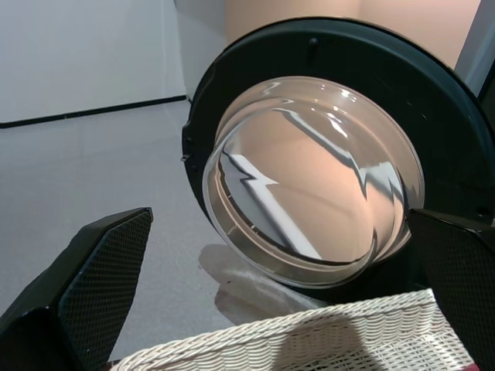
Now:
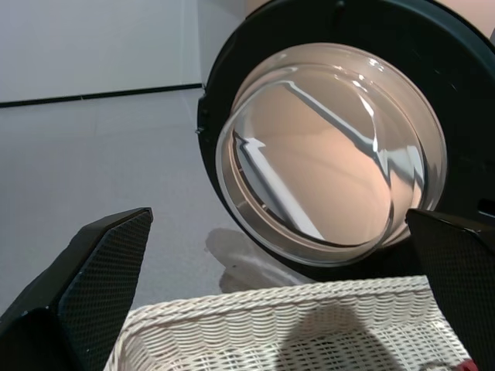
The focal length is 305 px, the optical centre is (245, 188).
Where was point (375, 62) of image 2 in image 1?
[348, 94]
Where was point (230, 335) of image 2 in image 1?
[226, 369]
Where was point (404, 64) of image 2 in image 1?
[376, 95]
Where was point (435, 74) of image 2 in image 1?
[406, 104]
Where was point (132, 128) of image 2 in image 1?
[118, 146]
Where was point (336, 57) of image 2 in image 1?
[312, 90]
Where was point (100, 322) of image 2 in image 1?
on the gripper
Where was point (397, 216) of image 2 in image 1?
[381, 235]
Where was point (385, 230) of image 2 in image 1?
[372, 249]
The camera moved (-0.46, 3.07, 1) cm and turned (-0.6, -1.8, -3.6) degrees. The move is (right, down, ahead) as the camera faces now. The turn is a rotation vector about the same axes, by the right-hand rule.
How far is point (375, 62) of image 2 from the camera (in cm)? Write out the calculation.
In image 1: (348, 94)
Lens distortion: small
Corrected for the turn = (348, 94) rotated by (0.6, 1.8, 3.6) degrees = (365, 96)
Shift in y = 96 - 62 = 34 px
Pixels from centre = 96 - 188 = -92 px
Depth = (focal length * move down - pixels from centre * move ahead) / shift = (305 * 3.07 - (-92) * 1) / 34 = (936.35 - (-92)) / 34 = 1028.35 / 34 = 30.2 cm
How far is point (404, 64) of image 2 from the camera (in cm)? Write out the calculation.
In image 1: (376, 95)
Lens distortion: small
Corrected for the turn = (376, 95) rotated by (0.6, 1.8, 3.6) degrees = (394, 99)
Shift in y = 99 - 64 = 35 px
Pixels from centre = 99 - 188 = -89 px
Depth = (focal length * move down - pixels from centre * move ahead) / shift = (305 * 3.07 - (-89) * 1) / 35 = (936.35 - (-89)) / 35 = 1025.35 / 35 = 29.3 cm
